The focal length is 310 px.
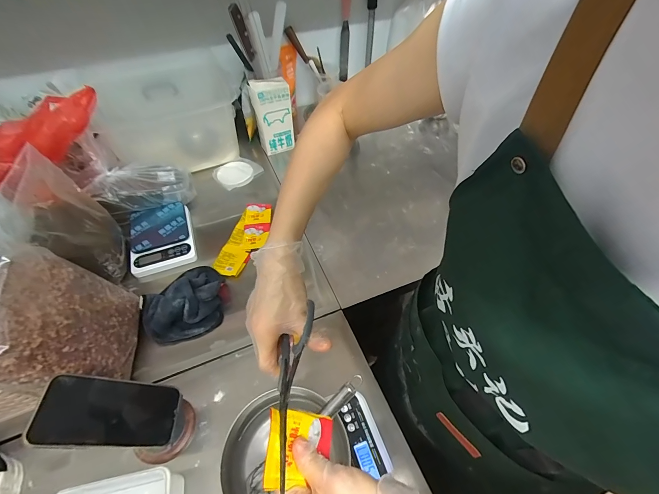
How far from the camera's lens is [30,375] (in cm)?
40.3

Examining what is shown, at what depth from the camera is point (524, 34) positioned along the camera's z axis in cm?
20.1

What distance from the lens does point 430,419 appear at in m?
0.461

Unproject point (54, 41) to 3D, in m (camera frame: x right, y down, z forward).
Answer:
(-0.667, -0.499, 0.750)

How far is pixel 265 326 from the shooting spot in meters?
0.329

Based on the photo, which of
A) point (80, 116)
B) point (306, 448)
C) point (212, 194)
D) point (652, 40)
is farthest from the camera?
point (212, 194)

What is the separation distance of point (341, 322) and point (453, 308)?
0.337 meters

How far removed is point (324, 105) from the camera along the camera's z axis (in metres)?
0.399

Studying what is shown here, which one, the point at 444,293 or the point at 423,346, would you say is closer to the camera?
the point at 444,293

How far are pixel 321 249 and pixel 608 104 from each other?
23.00 inches

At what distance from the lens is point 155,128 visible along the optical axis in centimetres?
86.2

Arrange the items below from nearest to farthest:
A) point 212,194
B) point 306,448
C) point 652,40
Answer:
point 652,40
point 306,448
point 212,194

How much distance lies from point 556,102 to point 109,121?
1.012 m

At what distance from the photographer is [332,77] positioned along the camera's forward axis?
1.009 metres

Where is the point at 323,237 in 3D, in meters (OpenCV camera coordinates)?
(-0.015, -0.022, 0.739)

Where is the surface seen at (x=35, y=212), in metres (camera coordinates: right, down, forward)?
(-0.476, -0.055, 0.500)

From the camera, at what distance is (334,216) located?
781 millimetres

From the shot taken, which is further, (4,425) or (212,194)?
(212,194)

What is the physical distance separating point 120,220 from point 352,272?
0.572m

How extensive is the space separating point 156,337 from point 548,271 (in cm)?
61.2

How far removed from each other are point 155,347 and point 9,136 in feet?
1.623

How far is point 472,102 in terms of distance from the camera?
246 millimetres

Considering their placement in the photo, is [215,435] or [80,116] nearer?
[215,435]
